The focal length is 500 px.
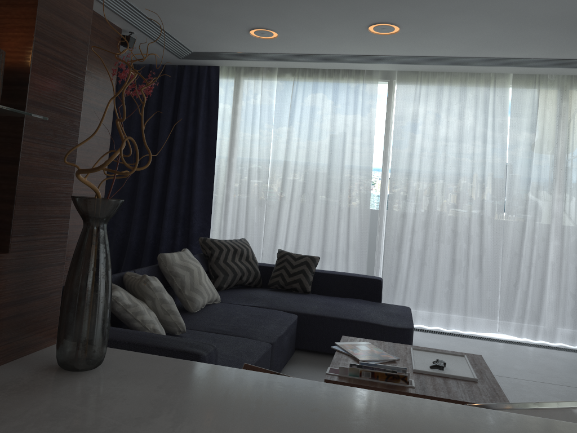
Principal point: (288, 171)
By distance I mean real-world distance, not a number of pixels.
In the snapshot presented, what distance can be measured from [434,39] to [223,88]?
248 cm

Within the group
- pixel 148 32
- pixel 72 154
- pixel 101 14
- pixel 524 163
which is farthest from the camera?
pixel 524 163

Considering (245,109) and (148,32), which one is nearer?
(148,32)

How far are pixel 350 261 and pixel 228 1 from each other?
285 cm

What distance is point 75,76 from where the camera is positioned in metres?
1.13

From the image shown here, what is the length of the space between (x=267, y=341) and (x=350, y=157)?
2.66 metres

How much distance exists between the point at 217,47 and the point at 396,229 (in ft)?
8.35

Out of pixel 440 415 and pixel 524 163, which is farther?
pixel 524 163

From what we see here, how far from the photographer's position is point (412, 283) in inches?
197

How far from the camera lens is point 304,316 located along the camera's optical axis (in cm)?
374

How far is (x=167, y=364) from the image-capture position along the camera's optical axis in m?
1.06

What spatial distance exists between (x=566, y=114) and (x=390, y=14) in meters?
2.34

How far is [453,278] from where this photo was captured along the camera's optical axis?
4864 mm

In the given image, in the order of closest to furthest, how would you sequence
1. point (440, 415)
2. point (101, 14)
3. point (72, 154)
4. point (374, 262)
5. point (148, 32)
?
point (440, 415) → point (72, 154) → point (101, 14) → point (148, 32) → point (374, 262)

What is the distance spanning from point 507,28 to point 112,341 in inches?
134

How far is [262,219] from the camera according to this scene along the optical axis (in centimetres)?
539

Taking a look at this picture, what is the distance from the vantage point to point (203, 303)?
3.44 meters

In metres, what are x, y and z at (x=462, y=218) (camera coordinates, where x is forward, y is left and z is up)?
(4.95, -1.74, -0.46)

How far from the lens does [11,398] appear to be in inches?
32.7

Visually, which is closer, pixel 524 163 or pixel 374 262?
pixel 524 163

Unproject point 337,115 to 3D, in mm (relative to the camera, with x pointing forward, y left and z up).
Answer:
(5300, -519, 604)

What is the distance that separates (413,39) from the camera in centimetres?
413

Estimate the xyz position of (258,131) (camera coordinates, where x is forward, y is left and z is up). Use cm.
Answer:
(546, 32, 44)
